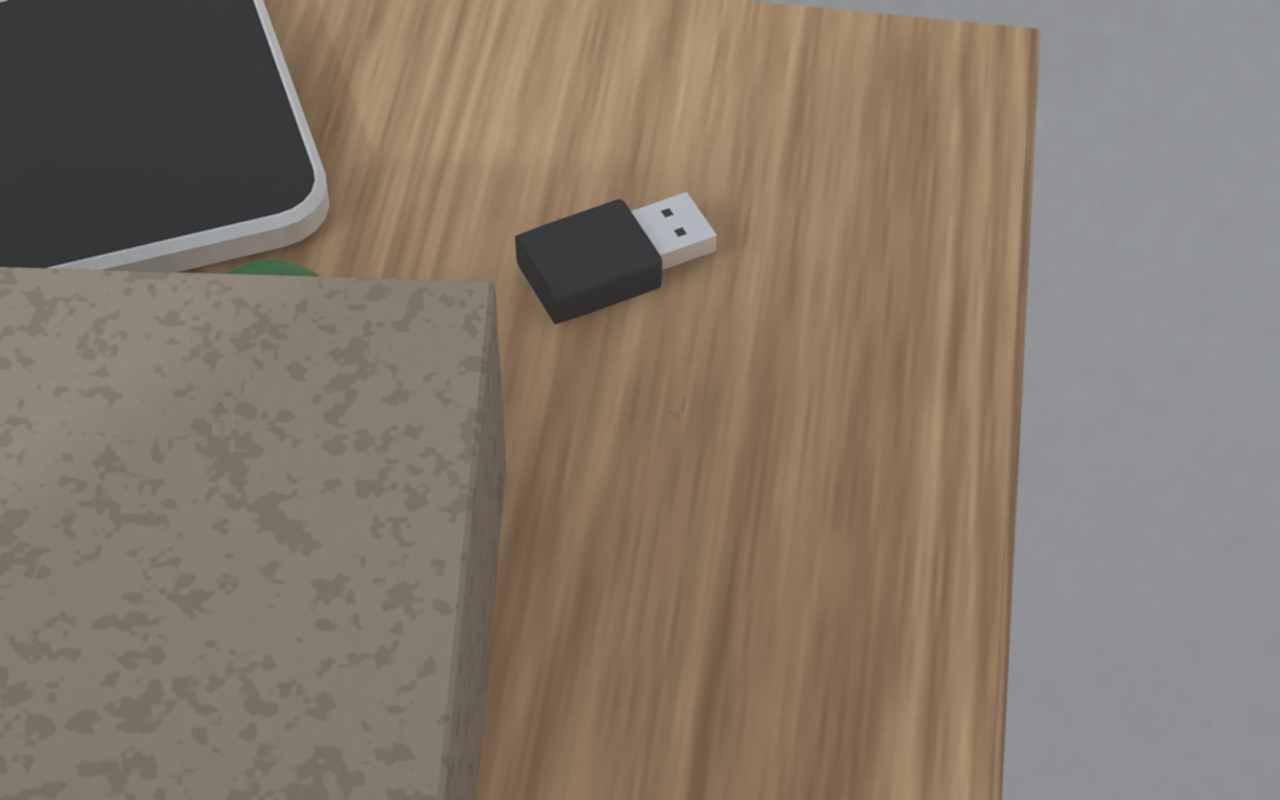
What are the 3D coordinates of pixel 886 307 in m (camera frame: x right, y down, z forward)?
(0.044, -0.016, 0.430)

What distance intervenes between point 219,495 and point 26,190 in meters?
0.118

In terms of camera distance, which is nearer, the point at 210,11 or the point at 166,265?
the point at 166,265

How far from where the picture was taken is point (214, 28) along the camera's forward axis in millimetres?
464

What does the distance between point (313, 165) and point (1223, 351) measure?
1086mm

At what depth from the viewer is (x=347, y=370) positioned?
1.175 feet

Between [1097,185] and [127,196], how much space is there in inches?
45.99

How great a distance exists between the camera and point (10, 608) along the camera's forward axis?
331 millimetres

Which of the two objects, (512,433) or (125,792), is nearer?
(125,792)

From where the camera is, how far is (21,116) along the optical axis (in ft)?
1.470

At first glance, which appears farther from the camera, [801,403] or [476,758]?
[801,403]

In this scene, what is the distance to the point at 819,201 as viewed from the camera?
1.466ft

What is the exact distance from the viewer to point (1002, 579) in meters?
0.393

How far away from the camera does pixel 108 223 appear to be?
0.431 meters

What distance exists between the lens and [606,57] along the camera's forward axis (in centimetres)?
47.1

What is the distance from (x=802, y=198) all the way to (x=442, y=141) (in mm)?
69

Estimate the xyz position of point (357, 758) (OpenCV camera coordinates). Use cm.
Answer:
(-3.7, 4.7, 31.6)
